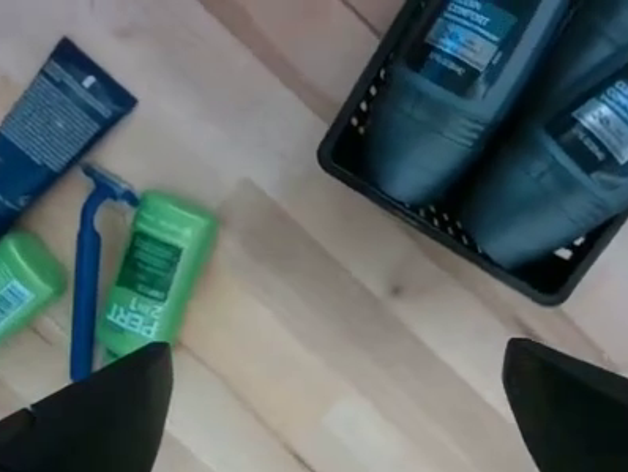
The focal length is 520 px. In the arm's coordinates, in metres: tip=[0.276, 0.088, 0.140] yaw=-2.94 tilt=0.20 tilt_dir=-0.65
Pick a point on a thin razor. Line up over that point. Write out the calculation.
Thin razor: pixel (84, 267)
Going straight down, the gripper lands at: (363, 255)
Error right in the picture ~ -0.132 m
Error up in the picture ~ -0.004 m
Picture right, in the arm's axes = (cos(yaw), sin(yaw)) = (cos(-2.94), sin(-2.94)) = (-0.980, -0.200)
Picture up, in the arm's axes = (-sin(yaw), cos(yaw)) = (0.200, -0.980)
Move = error right * picture right + error up * picture up = -0.132 * (-0.980, -0.200) + (-0.004) * (0.200, -0.980) = (0.129, 0.030) m
Goal = tip + move = (0.276, 0.088) + (0.129, 0.030) = (0.405, 0.118) m
Length of the move = sqrt(0.129**2 + 0.030**2) = 0.132 m
Lined up to begin with (within 0.02 m)? 0.132 >= 0.02, so no
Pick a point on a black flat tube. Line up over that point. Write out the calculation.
Black flat tube: pixel (37, 134)
Going straight down, the gripper lands at: (363, 255)
Error right in the picture ~ -0.152 m
Error up in the picture ~ 0.059 m
Picture right, in the arm's axes = (cos(yaw), sin(yaw)) = (cos(-2.94), sin(-2.94)) = (-0.980, -0.200)
Picture up, in the arm's axes = (-sin(yaw), cos(yaw)) = (0.200, -0.980)
Move = error right * picture right + error up * picture up = -0.152 * (-0.980, -0.200) + 0.059 * (0.200, -0.980) = (0.161, -0.027) m
Goal = tip + move = (0.276, 0.088) + (0.161, -0.027) = (0.437, 0.061) m
Length of the move = sqrt(0.161**2 + (-0.027)**2) = 0.163 m
Lined up to begin with (within 0.02 m)? 0.163 >= 0.02, so no
